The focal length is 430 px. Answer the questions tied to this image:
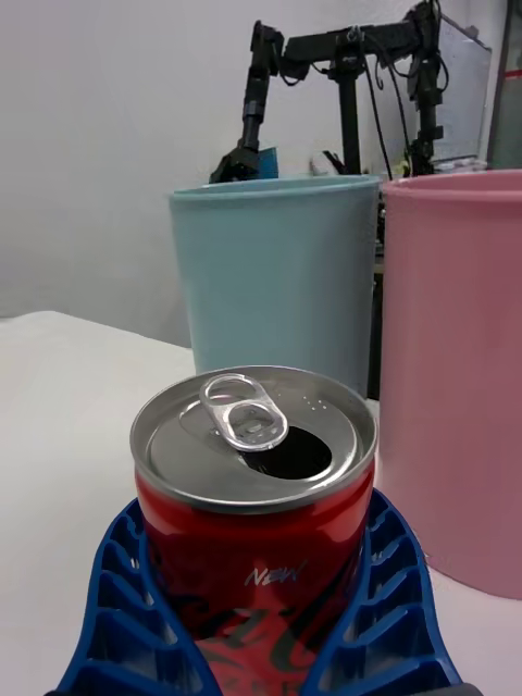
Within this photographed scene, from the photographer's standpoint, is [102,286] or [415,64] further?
[102,286]

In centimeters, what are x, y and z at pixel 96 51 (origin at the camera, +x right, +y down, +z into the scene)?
(-50.1, -93.8, 132.0)

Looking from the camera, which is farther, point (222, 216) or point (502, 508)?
point (222, 216)

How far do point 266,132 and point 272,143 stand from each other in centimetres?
6.1

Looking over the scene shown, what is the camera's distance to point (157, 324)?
1.714 m

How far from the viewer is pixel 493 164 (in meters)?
5.983

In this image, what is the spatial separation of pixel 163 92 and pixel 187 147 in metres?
0.203

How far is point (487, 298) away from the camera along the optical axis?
183 mm

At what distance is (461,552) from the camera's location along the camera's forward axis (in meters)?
0.245

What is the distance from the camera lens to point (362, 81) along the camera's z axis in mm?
2693

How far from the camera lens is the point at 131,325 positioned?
161.6 centimetres

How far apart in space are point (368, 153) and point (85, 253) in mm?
2227

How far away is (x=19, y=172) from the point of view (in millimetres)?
1202

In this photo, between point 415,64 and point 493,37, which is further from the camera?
point 493,37

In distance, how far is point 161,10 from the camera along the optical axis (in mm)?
1474

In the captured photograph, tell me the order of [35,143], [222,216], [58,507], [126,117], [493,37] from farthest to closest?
[493,37]
[126,117]
[35,143]
[58,507]
[222,216]

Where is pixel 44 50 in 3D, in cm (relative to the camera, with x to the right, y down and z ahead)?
(-60.5, -85.7, 120.2)

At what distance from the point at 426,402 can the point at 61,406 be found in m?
0.405

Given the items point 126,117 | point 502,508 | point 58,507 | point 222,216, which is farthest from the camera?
point 126,117

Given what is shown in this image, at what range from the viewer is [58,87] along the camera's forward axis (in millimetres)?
1247

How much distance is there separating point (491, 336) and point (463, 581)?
15.8 cm

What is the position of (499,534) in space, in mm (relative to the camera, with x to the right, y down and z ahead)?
(131, 99, 228)

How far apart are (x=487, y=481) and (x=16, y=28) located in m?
1.525
